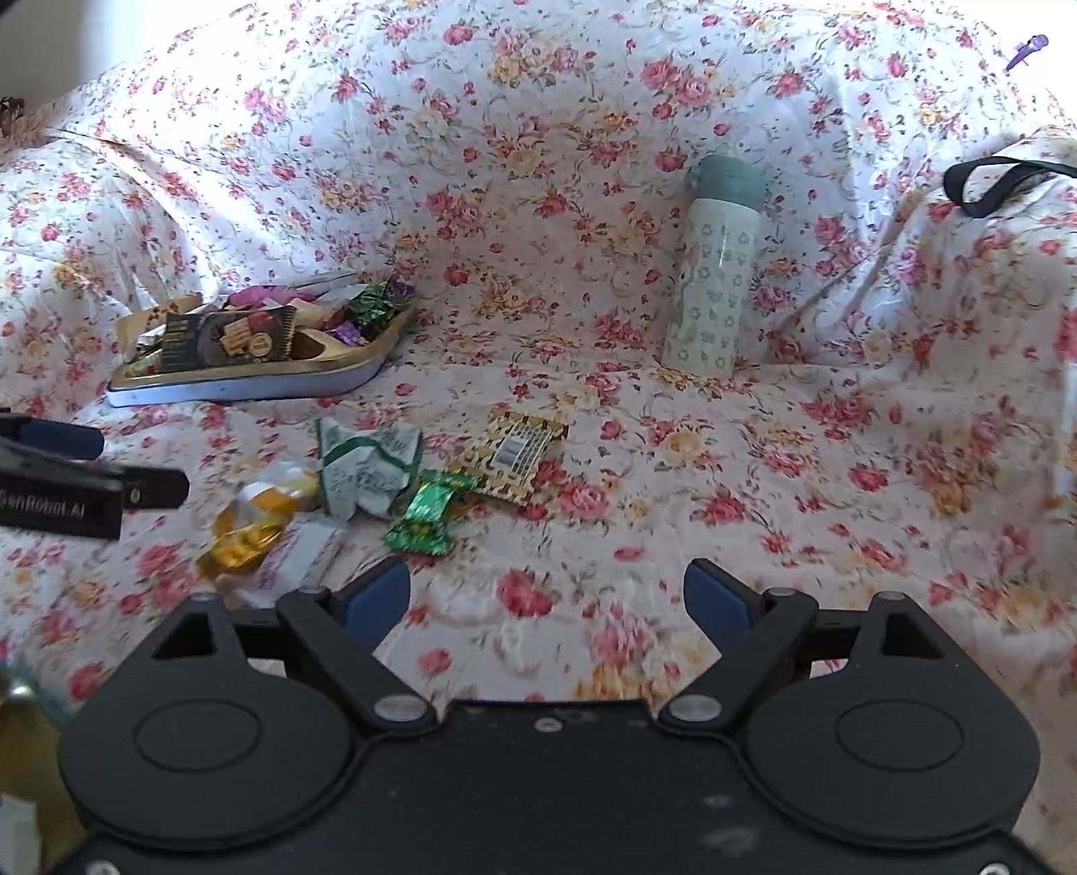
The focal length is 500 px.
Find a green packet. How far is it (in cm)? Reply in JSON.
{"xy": [368, 469], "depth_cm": 24.2}
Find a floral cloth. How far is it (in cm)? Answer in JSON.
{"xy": [506, 153], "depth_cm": 37.7}
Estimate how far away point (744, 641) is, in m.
0.071
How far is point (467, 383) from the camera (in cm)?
36.1
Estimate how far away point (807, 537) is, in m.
0.237
